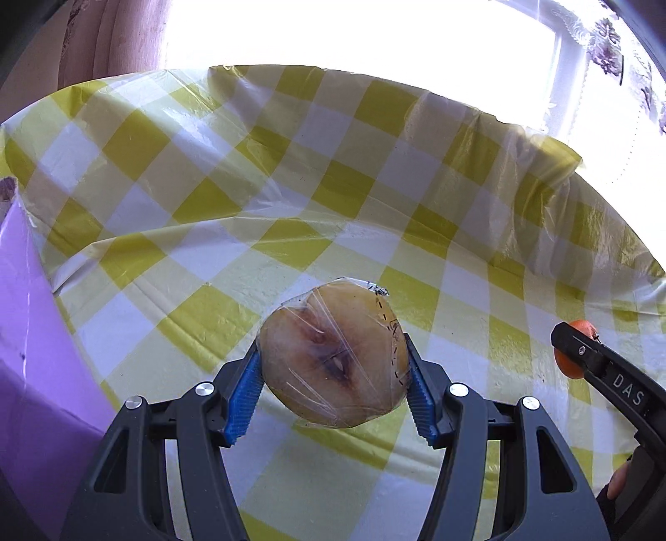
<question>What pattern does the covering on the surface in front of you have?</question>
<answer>Yellow and white checks</answer>
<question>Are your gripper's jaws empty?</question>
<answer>No, they're holding something.</answer>
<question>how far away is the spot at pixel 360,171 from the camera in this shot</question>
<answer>Around 27.6 cm.</answer>
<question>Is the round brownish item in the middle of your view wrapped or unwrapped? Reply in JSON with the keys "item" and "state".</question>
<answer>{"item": "round brownish item", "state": "wrapped"}</answer>
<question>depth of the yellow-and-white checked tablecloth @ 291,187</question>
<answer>Somewhere near 28.6 cm.</answer>
